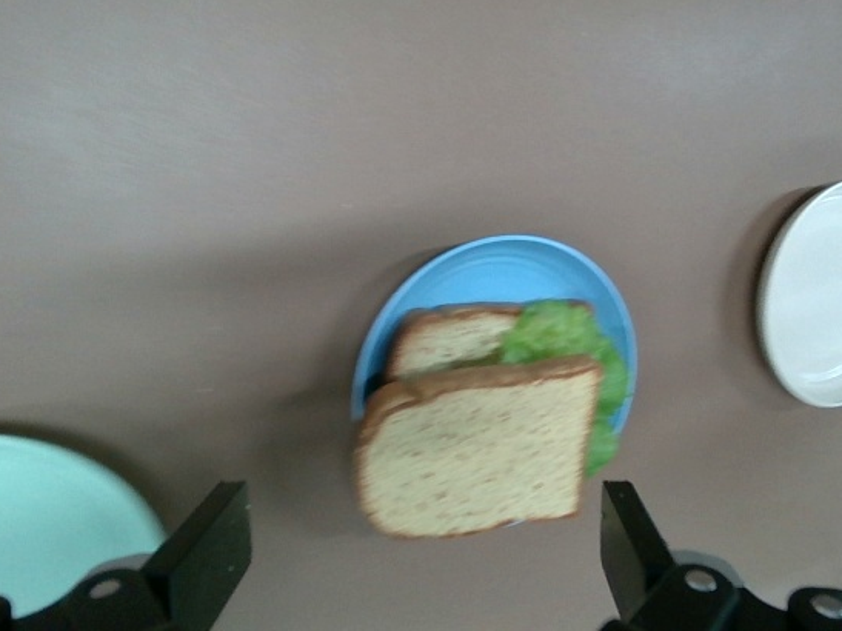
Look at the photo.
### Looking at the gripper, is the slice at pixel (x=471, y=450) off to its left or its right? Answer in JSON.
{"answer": "right"}

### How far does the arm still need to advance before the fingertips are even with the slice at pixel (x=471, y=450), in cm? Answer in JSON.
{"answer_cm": 18.4}

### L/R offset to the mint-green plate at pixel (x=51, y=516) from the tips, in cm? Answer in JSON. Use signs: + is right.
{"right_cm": -21.0}

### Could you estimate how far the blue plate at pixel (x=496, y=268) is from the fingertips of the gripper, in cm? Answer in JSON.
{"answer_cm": 24.0}

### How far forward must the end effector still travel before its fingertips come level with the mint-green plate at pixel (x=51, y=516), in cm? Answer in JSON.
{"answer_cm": 14.4}

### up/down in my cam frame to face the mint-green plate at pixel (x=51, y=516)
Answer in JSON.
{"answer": "down"}

